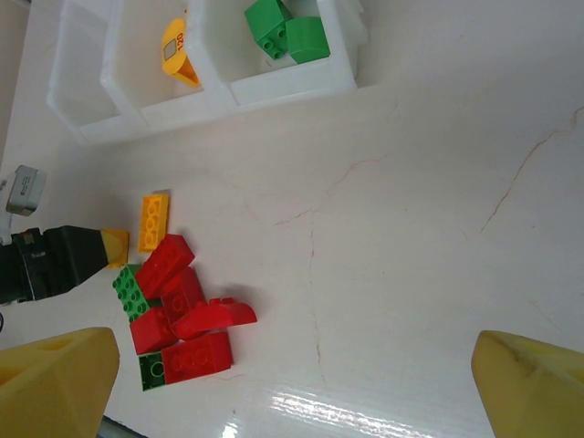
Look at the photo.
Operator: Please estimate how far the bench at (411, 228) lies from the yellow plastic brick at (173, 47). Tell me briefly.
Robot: The bench at (411, 228) and the yellow plastic brick at (173, 47) are 11.8 inches apart.
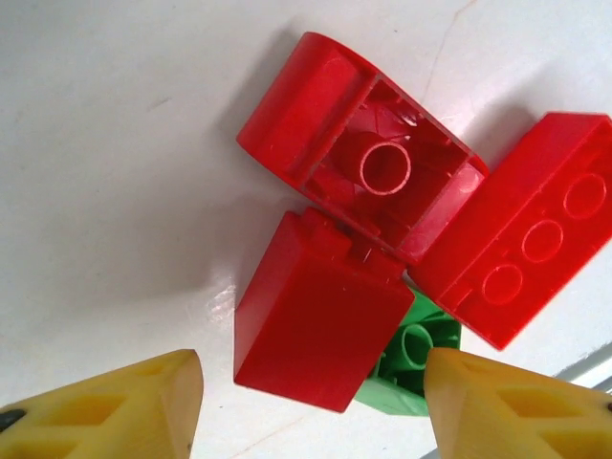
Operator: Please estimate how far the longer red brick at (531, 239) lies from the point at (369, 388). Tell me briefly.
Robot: The longer red brick at (531, 239) and the point at (369, 388) are 2.4 inches apart.
